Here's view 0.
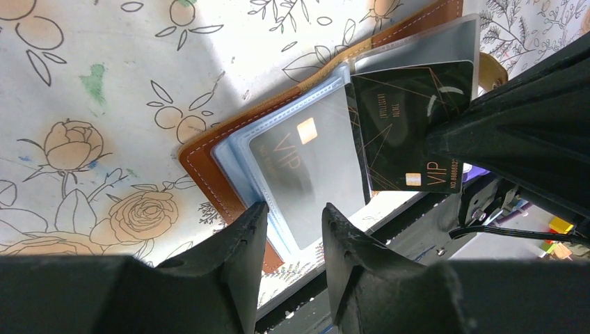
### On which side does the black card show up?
Right

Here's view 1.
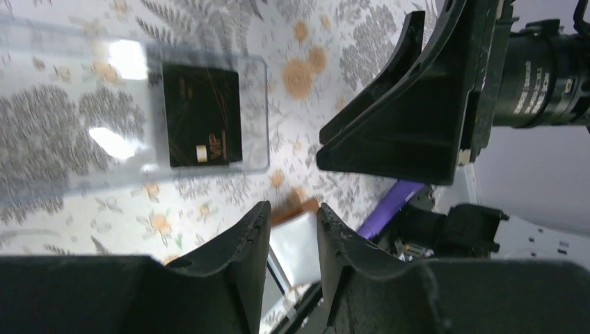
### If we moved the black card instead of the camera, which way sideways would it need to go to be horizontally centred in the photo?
Right

